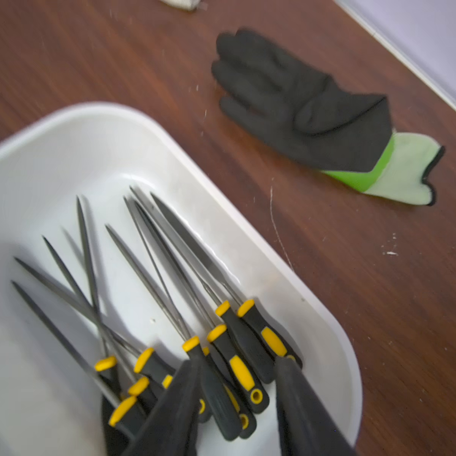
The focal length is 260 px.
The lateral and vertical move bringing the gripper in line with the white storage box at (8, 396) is 0.124 metres left and 0.057 metres down.
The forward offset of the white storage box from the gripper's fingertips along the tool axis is 0.027 metres.
